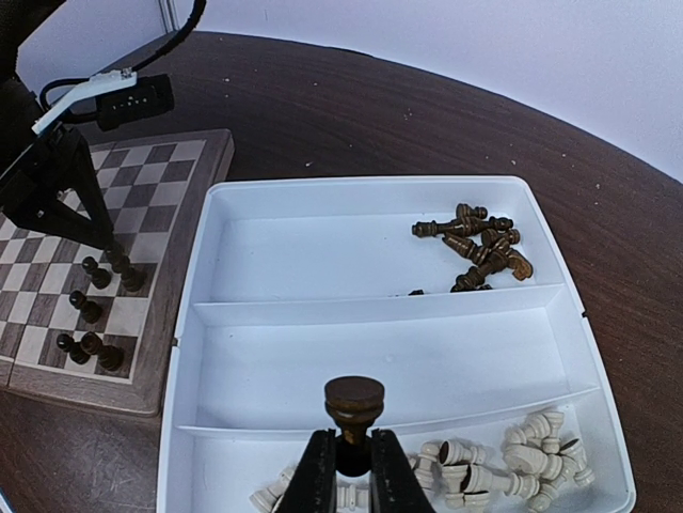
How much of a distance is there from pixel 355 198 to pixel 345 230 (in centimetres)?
2.8

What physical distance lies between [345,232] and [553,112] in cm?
40.9

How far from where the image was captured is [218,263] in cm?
27.5

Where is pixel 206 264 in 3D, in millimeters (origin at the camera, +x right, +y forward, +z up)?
(-103, 252, -8)

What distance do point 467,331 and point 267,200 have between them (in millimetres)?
185

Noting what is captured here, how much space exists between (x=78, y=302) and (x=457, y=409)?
26.4cm

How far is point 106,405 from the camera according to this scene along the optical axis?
0.18m

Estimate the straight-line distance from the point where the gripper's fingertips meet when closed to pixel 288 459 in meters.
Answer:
0.12

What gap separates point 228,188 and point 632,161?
520mm

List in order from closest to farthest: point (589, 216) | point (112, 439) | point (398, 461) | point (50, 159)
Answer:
1. point (398, 461)
2. point (50, 159)
3. point (112, 439)
4. point (589, 216)

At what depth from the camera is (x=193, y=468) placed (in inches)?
7.16

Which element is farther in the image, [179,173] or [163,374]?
[179,173]

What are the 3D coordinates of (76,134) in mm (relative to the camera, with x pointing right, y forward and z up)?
(-178, 182, 78)

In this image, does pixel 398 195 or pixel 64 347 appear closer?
pixel 64 347

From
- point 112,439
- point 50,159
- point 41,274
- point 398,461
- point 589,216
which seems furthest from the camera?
point 589,216

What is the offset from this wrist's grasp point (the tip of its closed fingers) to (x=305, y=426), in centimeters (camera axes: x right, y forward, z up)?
(-2.7, 11.2, -5.2)

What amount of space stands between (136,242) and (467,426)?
28.0 cm

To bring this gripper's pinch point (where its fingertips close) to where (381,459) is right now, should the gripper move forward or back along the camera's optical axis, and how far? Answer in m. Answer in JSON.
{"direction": "back", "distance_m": 0.017}

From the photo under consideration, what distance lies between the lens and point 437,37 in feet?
1.58

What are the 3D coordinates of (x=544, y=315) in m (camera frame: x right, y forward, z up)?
(0.153, 0.249, -0.048)

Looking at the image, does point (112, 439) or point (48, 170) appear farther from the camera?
point (112, 439)

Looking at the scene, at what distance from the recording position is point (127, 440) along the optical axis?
7.51 inches

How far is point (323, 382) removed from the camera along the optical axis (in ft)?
0.73

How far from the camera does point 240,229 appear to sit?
297 millimetres

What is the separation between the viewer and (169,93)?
197 mm

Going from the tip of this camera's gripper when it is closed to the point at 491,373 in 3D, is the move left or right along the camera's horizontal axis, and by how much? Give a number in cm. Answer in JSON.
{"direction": "right", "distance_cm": 9.6}

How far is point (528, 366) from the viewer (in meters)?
0.23
